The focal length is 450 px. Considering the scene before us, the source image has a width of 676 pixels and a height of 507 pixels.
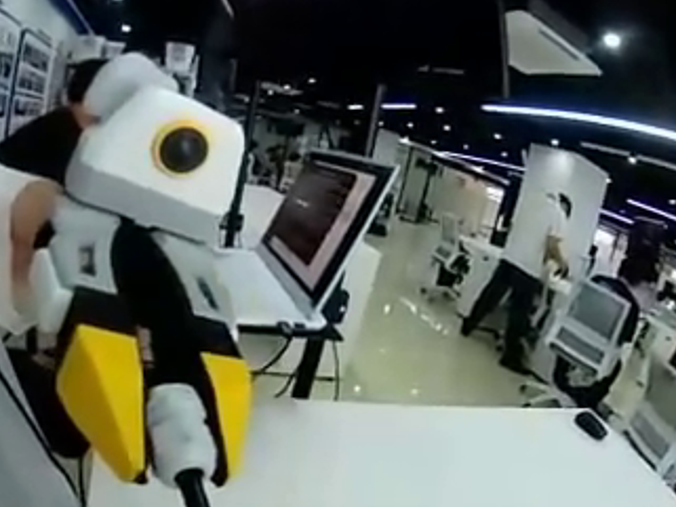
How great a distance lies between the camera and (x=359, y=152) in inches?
28.33

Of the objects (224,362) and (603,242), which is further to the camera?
(603,242)

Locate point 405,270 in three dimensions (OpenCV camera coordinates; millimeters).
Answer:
(800, 179, 5228)

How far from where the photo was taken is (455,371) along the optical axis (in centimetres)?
304.7

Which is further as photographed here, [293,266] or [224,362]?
[293,266]

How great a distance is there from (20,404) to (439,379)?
2.799 meters

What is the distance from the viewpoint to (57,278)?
0.436ft

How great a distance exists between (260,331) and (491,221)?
5.483 metres

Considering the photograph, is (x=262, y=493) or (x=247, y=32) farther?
(x=247, y=32)

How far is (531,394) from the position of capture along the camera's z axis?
2.967 m

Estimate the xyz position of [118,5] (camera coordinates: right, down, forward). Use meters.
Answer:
(-2.040, -2.749, 3.742)

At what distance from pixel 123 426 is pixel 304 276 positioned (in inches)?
22.19

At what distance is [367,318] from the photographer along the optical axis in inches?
140.18

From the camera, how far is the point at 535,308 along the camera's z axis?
137.17 inches

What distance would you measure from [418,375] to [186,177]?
2786mm

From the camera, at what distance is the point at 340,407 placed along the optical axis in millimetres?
696

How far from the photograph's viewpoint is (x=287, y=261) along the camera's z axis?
0.739m
